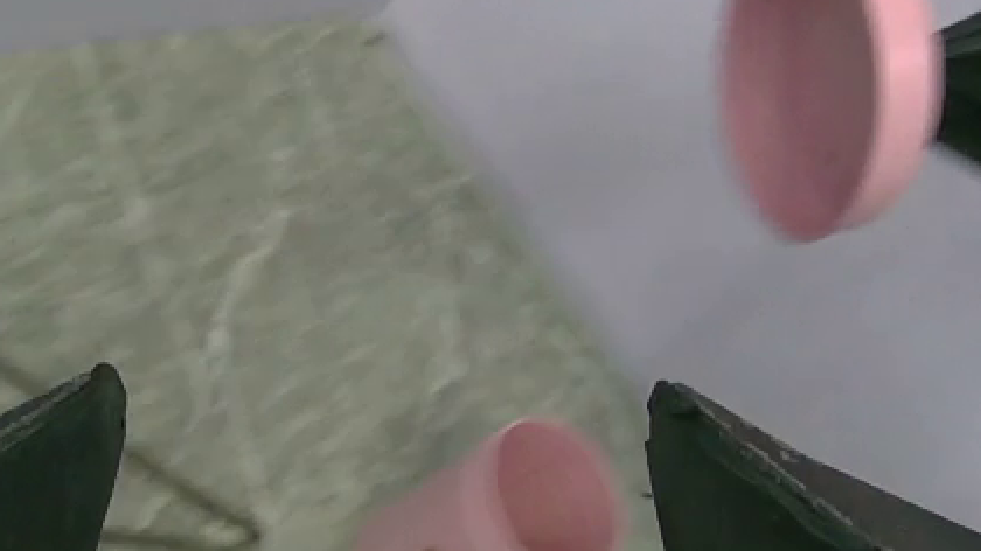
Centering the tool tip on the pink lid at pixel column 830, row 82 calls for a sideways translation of 15.1cm right.
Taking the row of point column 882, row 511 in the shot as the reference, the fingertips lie above it.
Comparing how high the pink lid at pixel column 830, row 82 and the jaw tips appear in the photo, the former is higher.
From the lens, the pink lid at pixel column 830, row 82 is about 32.6cm away.
